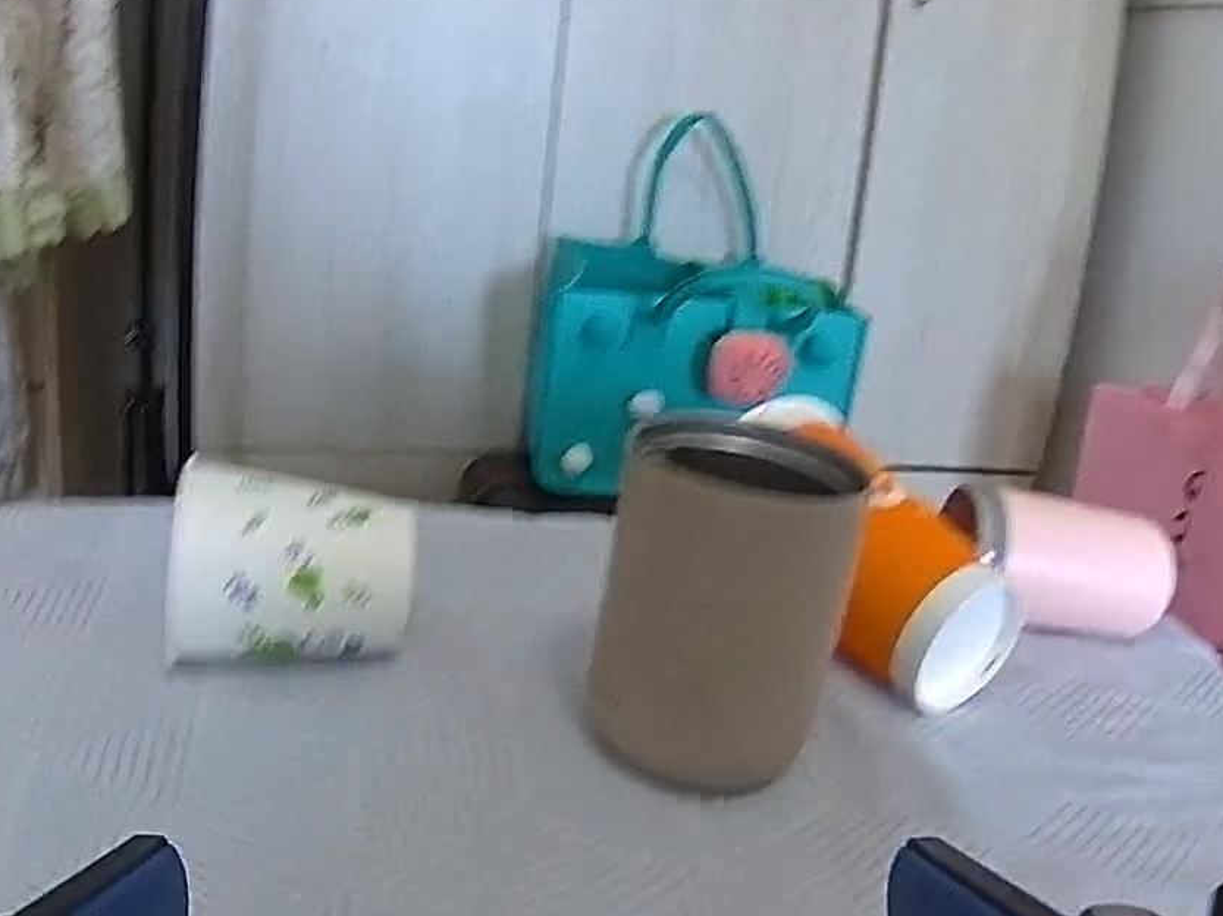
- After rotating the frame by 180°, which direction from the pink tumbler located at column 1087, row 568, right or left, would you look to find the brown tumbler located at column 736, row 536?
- Right.
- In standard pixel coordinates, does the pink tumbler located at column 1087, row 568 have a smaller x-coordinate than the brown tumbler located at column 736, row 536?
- No.
